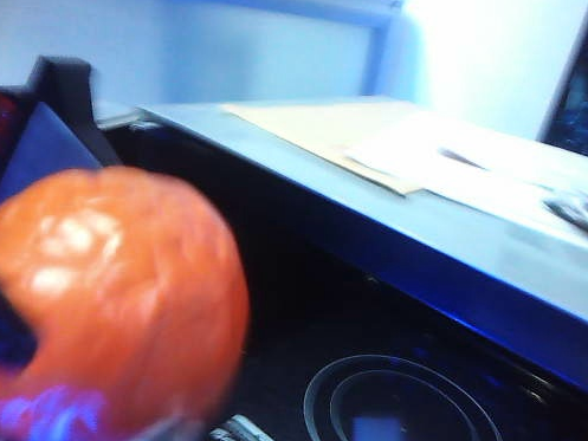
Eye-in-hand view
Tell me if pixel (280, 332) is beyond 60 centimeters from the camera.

no

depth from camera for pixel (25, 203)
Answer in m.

around 0.140 meters

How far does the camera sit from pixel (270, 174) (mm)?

around 268 millimeters

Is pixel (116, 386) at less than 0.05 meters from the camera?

no

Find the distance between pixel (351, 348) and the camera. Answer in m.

around 0.494 meters

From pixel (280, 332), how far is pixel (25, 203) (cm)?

around 37.3 centimeters

